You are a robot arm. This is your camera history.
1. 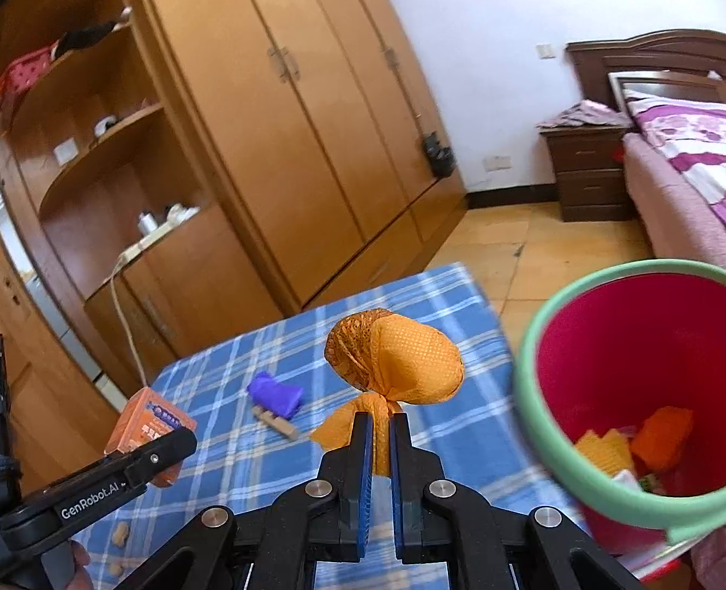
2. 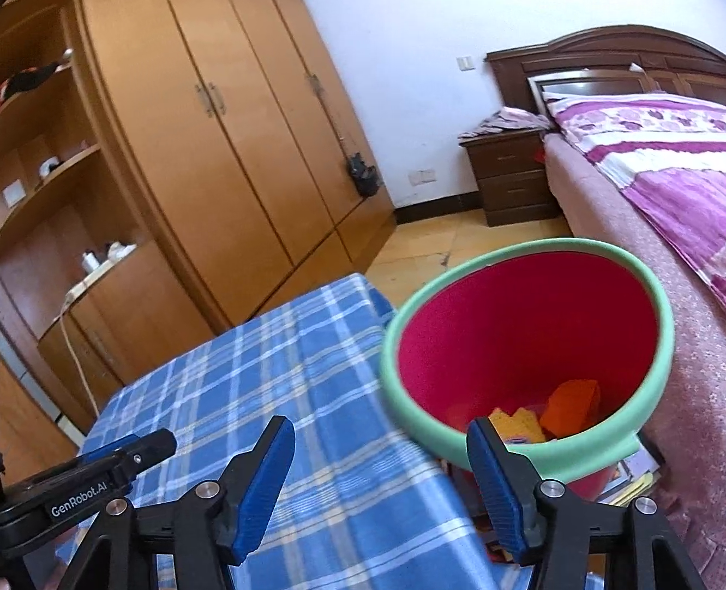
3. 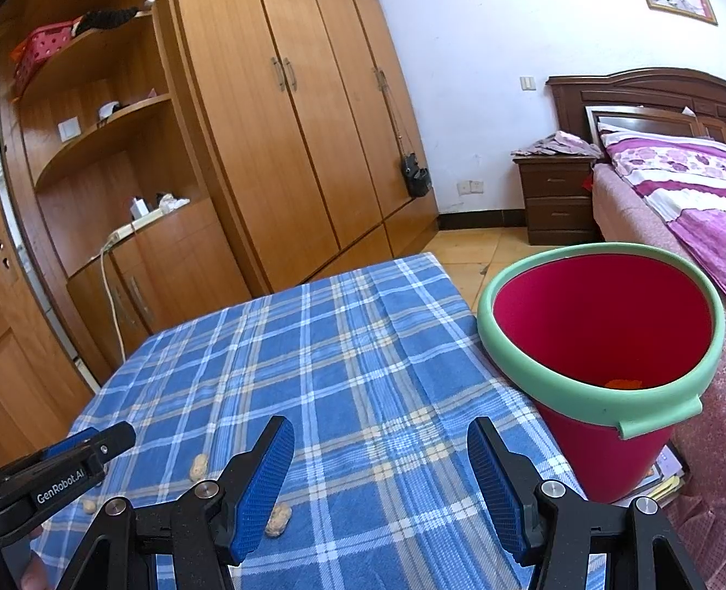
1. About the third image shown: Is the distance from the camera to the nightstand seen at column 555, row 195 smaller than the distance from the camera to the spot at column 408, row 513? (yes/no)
No
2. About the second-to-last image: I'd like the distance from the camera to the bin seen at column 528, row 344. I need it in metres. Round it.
0.38 m
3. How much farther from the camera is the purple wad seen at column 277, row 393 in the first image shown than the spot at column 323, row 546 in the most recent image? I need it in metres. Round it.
0.17 m
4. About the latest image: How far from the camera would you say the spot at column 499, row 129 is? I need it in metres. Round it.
1.83 m
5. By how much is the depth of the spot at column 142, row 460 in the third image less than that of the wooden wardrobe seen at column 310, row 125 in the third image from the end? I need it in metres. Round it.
0.80 m
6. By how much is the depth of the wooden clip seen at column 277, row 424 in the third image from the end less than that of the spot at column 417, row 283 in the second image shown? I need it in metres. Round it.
1.29 m
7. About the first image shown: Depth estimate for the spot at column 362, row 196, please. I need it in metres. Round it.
1.29 m
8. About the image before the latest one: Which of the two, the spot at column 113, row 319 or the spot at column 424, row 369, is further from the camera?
The spot at column 113, row 319
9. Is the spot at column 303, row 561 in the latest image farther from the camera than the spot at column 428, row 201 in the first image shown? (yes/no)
No
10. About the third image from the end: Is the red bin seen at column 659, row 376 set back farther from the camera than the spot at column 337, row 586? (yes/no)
Yes
